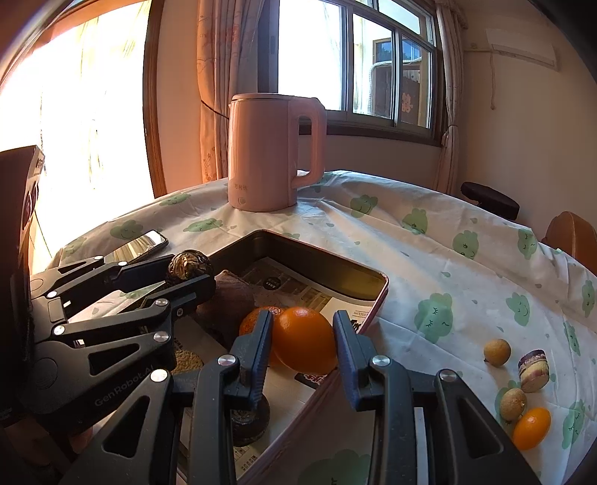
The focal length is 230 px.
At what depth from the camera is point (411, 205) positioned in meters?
0.340

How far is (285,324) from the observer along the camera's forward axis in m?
0.109

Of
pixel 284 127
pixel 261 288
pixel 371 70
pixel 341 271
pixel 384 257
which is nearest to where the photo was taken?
pixel 341 271

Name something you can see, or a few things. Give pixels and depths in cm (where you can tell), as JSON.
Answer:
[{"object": "orange", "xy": [304, 338], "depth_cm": 10.3}, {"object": "kumquat", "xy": [531, 427]}, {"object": "bench", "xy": [429, 261], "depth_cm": 27.2}]

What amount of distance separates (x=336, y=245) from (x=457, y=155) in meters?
2.237

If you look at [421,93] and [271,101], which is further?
[421,93]

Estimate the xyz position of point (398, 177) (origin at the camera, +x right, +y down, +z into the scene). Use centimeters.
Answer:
(77.4, -63.2, 162.4)

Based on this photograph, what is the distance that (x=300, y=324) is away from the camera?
107mm

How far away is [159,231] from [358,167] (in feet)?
4.389

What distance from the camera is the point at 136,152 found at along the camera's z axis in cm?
75.4

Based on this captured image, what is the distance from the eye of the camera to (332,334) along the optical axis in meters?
0.108

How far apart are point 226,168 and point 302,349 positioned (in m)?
0.961

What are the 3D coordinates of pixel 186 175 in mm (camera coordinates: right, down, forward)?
(-528, -374, 912)

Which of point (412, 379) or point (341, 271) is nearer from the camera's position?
point (412, 379)

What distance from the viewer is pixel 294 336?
0.342 feet

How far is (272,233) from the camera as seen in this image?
0.783 ft

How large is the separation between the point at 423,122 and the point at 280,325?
2.334 metres

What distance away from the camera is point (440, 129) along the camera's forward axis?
1634 mm
